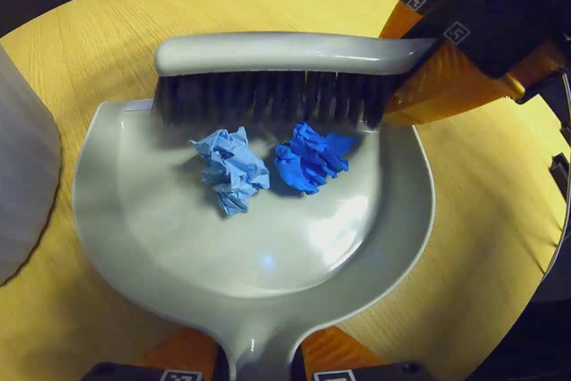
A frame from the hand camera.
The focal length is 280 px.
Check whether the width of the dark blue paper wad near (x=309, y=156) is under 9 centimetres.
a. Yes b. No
a. Yes

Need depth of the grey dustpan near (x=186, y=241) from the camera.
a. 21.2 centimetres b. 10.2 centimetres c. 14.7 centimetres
c. 14.7 centimetres

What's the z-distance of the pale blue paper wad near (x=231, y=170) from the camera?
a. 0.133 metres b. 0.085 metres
a. 0.133 metres

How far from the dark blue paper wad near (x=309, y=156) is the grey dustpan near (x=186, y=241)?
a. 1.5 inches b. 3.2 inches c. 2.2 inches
b. 3.2 inches

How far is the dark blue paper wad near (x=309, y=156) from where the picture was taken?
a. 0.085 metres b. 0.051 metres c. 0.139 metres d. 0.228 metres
c. 0.139 metres

